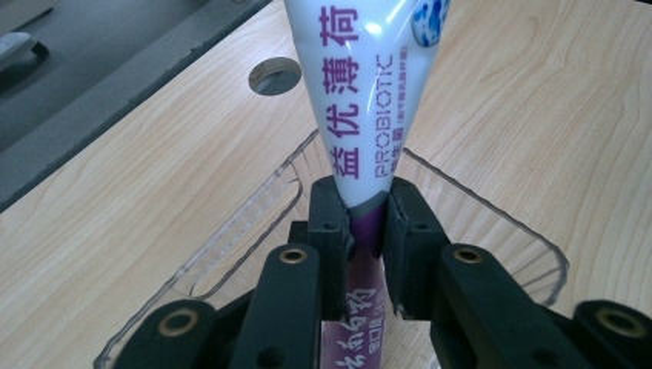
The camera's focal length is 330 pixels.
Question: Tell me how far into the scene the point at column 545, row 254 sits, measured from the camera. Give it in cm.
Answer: 19.9 cm

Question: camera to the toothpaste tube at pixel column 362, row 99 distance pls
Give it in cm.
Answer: 7.6 cm

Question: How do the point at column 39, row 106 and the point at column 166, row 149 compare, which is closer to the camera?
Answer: The point at column 166, row 149

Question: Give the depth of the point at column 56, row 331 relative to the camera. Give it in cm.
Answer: 21.0 cm

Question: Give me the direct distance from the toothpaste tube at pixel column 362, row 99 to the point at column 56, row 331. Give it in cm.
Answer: 25.1 cm

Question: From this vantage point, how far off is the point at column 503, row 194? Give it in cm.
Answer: 22.2 cm

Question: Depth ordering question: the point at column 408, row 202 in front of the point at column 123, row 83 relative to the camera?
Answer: Yes

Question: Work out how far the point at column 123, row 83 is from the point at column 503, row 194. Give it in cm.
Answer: 141.9 cm

